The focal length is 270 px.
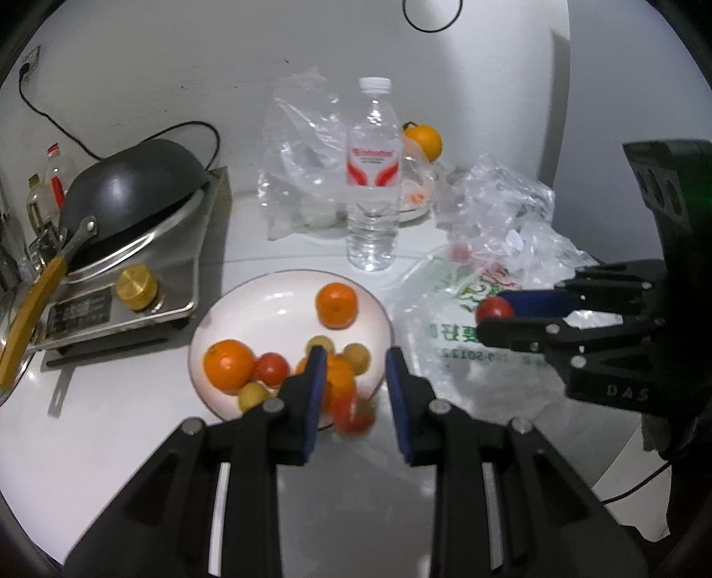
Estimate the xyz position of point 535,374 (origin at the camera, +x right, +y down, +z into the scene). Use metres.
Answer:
(0.176, 0.085, 0.213)

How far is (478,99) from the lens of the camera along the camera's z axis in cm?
55.3

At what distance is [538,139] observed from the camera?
0.669m

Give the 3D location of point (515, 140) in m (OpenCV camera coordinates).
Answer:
(0.506, -0.460, 0.657)

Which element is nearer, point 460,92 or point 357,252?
point 357,252

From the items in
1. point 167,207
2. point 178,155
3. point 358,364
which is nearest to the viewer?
point 358,364

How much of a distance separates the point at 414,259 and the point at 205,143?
492mm

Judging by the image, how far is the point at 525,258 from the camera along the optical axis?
29.0cm

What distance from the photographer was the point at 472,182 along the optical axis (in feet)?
0.983

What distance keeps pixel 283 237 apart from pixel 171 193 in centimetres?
18.7

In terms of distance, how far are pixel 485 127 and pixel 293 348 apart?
2.491 ft

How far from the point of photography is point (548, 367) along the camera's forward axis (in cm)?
21.7

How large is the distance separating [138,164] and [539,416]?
55.0 centimetres

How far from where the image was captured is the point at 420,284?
0.898 feet

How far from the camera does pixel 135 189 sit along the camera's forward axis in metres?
0.257

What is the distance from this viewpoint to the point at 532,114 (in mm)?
605

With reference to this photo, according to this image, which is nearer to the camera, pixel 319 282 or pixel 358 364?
pixel 358 364

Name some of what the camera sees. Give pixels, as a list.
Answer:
- water bottle (373, 178)
